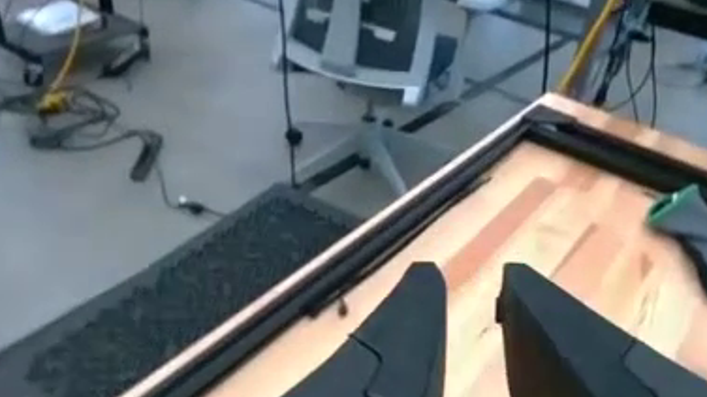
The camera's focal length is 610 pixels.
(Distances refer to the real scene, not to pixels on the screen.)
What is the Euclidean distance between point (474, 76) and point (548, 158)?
It's about 241.8 centimetres.

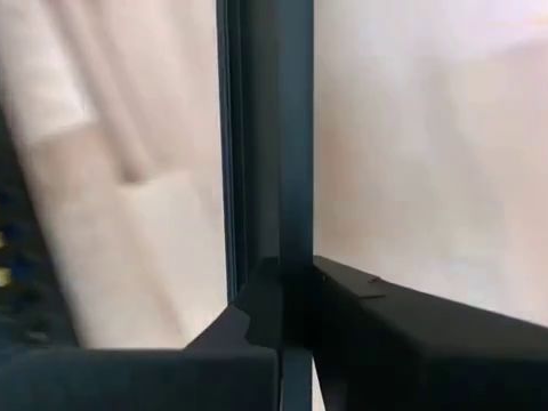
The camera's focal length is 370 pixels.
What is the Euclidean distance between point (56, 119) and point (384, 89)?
It's about 13.1 centimetres.

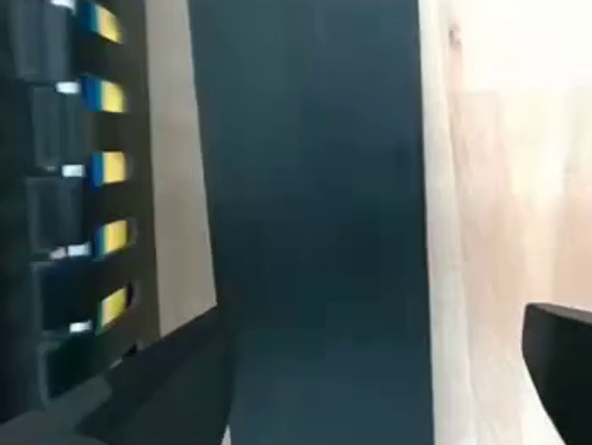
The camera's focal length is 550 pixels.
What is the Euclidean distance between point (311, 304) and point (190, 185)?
It's about 4.3 centimetres.

